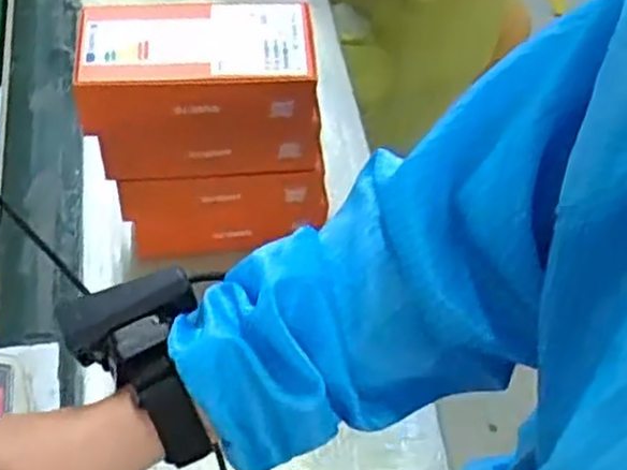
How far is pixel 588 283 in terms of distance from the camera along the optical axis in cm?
29.0

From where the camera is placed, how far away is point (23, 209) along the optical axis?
78.7 centimetres

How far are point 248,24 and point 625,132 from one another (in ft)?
1.338

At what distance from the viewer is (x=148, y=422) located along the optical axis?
1.207 ft

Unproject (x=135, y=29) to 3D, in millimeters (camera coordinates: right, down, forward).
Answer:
(-139, -159, 617)

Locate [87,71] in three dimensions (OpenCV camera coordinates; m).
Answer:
(-0.169, -0.121, 0.585)

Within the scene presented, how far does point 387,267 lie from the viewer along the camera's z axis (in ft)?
1.271

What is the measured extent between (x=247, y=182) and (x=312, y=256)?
31.9 centimetres

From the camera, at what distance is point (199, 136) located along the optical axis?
63.7 cm

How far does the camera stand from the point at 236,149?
0.660m

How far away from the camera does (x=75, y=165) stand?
0.828 m

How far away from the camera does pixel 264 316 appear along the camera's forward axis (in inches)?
14.44

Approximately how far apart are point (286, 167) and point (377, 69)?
21.17 inches

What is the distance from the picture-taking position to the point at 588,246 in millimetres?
290

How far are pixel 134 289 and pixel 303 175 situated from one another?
0.324m

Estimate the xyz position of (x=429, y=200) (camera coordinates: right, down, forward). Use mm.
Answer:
(51, -15, 383)
